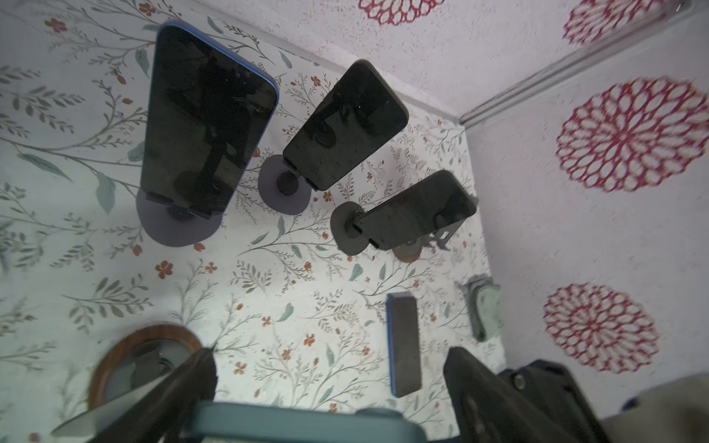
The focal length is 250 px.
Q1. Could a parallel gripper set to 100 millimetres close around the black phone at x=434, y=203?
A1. Yes.

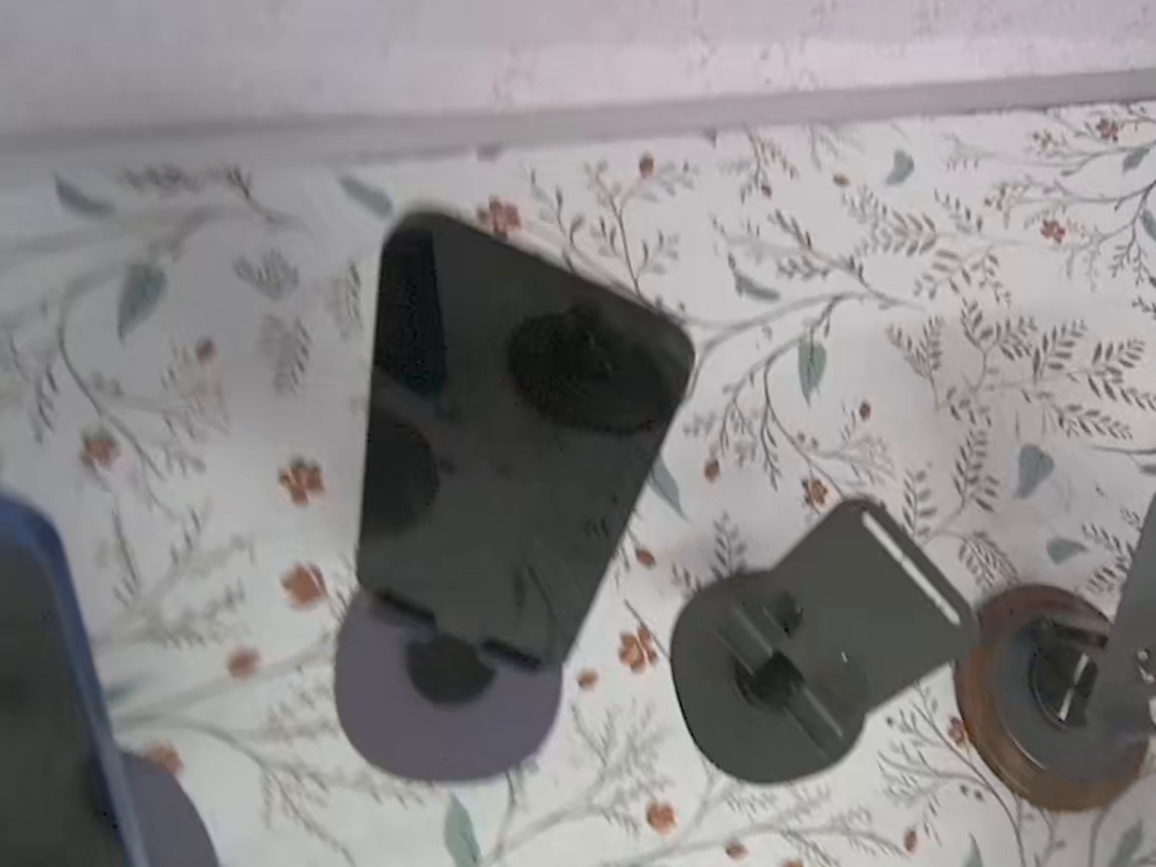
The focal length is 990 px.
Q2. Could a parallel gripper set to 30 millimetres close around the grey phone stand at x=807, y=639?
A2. No.

